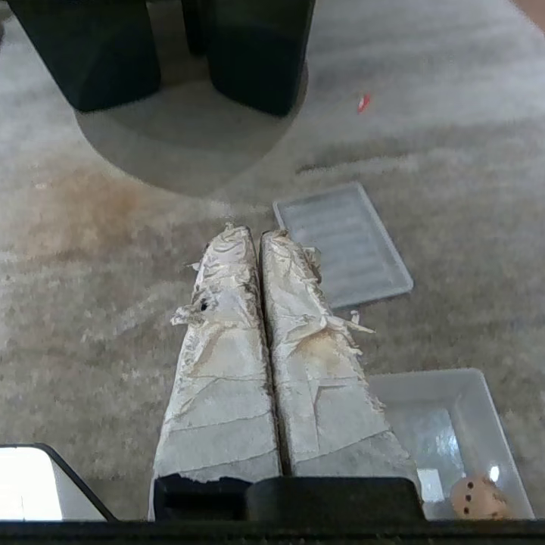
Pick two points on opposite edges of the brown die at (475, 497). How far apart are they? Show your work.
Real size ≈ 6.6 cm
Edges: (450, 497), (506, 497)
Size in pixels = 506 - 450 = 56 px
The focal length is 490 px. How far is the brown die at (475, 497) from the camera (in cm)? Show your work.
Depth = focal length * real size / size in pixels = 490 * 6.6 / 56 = 57.8 cm
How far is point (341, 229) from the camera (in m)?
0.937
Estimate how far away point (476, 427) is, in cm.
67.2
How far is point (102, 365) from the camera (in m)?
0.823
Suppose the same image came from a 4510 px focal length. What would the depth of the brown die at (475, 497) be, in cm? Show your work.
Depth = focal length * real size / size in pixels = 4510 * 6.6 / 56 = 531.5 cm
